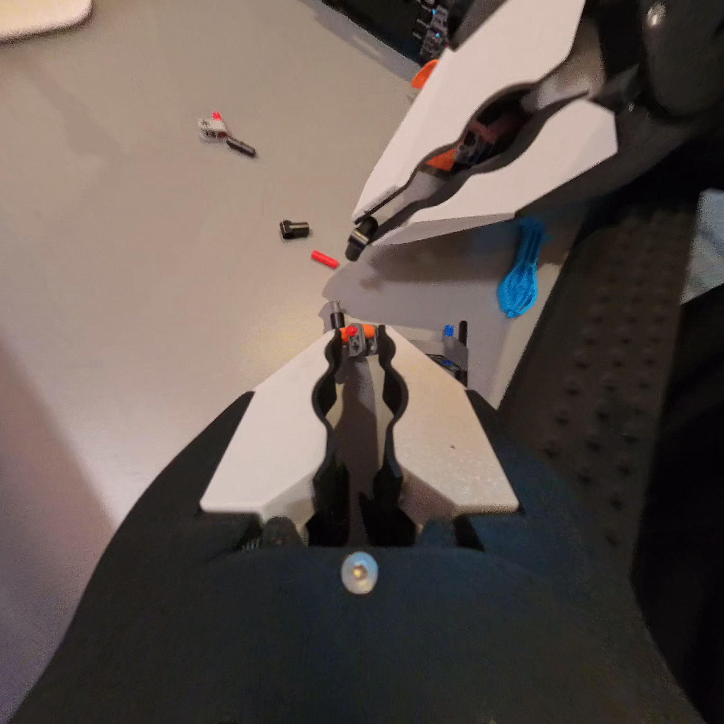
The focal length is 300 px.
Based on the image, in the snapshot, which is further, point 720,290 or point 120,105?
point 720,290

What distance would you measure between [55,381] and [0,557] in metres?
0.064

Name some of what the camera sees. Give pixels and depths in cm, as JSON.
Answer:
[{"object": "black connector", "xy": [357, 244], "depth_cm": 13.3}, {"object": "red pin", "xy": [324, 259], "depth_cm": 17.7}]

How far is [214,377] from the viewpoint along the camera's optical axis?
0.478 ft

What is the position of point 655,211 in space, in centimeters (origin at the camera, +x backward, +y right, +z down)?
(-26.9, 26.1, -13.4)

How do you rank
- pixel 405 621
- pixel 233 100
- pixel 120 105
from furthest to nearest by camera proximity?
1. pixel 233 100
2. pixel 120 105
3. pixel 405 621

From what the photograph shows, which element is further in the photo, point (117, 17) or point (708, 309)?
point (708, 309)

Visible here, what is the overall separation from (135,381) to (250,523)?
11.1cm

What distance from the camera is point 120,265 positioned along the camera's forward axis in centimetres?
14.7

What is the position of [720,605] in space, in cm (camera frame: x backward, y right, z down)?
(-14.5, 17.1, 11.6)

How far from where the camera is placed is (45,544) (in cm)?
11.2

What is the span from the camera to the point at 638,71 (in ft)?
0.348

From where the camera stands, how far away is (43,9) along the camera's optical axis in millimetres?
170

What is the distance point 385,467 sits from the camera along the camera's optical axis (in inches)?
6.10

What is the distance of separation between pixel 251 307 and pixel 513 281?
0.175 metres

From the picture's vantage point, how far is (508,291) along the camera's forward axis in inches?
8.28

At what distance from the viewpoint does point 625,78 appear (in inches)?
4.28
